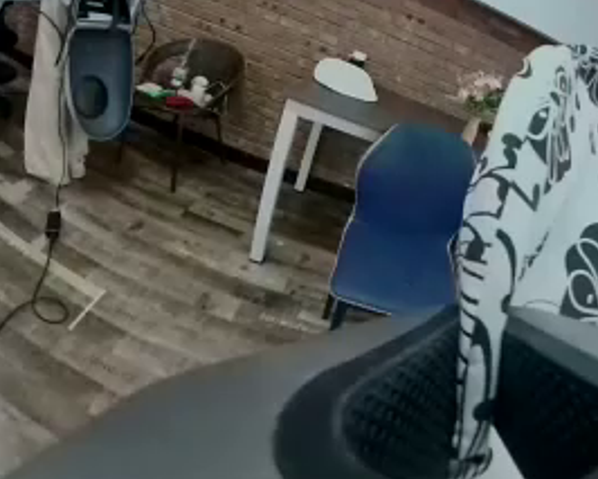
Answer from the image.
The depth of the point at (300, 232) is 6.3 feet.
The depth of the point at (378, 288) is 3.6 feet.
The depth of the chair near (405, 214) is 4.0 feet.
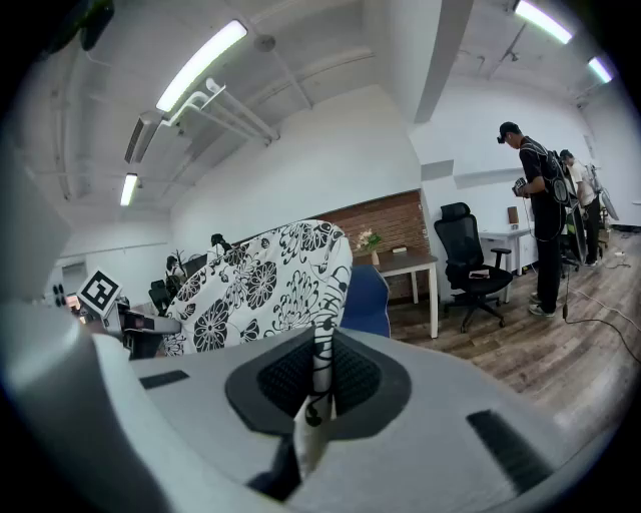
The depth of the point at (223, 167) is 7.7 feet.
The depth of the point at (374, 217) is 6.2 feet.
The depth of the point at (324, 160) is 6.0 feet.
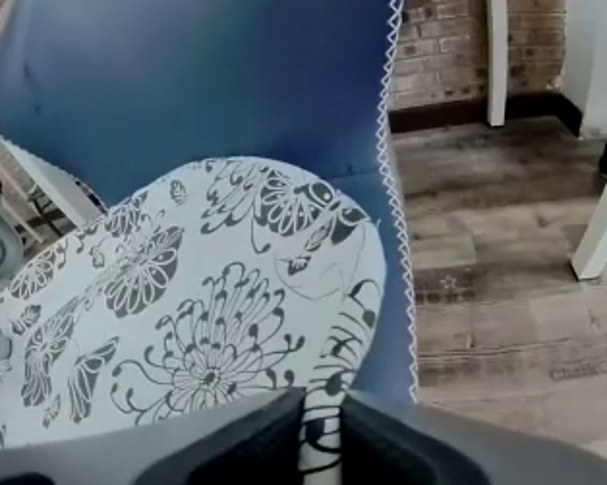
The depth of the point at (464, 346) is 1.7 feet.
The depth of the point at (466, 101) is 2.9 feet.
The depth of the point at (520, 24) is 2.1 feet.
